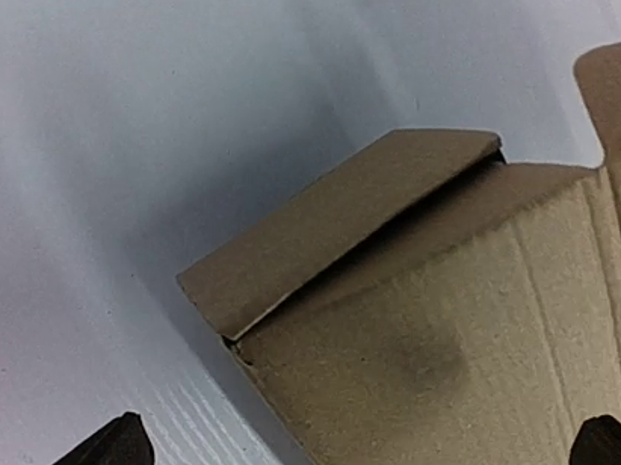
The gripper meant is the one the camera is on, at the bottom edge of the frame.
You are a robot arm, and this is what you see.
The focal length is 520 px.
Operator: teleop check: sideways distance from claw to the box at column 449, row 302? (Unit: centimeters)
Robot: right: 2 centimeters
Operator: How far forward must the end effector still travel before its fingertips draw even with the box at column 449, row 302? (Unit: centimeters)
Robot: roughly 3 centimeters
